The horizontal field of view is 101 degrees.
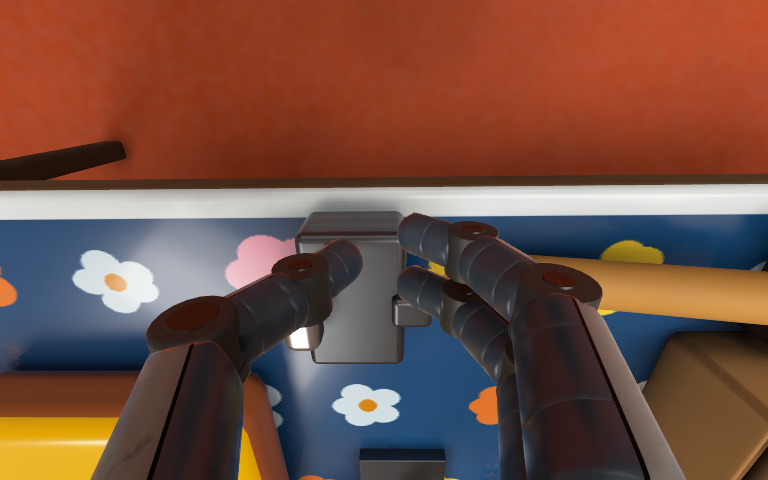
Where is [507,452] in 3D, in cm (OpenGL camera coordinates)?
(2.6, -4.4, -6.7)

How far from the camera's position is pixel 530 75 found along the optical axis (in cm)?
95.0

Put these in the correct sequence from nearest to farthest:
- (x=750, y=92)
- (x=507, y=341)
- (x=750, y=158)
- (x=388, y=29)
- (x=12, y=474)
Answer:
(x=507, y=341) < (x=12, y=474) < (x=388, y=29) < (x=750, y=92) < (x=750, y=158)

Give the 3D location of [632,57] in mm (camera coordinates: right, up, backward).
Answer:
(722, 530, -927)

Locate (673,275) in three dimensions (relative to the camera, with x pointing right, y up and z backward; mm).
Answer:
(237, -29, -261)

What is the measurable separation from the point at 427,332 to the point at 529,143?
2.939ft

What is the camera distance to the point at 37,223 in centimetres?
31.0

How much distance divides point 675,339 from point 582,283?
401 millimetres

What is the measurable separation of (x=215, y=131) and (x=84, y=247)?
829 millimetres

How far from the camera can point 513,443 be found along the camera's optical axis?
0.219 feet

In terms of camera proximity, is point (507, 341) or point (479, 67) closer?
point (507, 341)

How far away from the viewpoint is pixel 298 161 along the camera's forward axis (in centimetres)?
106.7

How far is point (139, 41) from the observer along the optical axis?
924mm

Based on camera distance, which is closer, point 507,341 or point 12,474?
point 507,341

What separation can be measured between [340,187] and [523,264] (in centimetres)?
23.6

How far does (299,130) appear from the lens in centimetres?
102.5

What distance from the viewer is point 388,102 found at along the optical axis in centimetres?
98.6

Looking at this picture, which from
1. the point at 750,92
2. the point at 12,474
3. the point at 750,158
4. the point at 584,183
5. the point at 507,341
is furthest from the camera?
the point at 750,158

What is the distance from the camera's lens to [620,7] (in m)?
0.877

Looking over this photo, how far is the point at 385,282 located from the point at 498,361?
0.177 m

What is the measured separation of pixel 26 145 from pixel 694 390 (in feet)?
5.679

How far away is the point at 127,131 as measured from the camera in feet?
3.386
